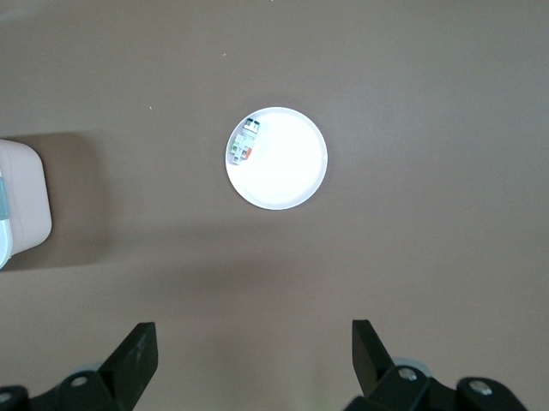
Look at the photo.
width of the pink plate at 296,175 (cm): 18.6
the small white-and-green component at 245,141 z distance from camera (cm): 58.0
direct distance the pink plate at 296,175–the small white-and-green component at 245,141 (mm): 112
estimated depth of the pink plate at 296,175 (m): 0.616
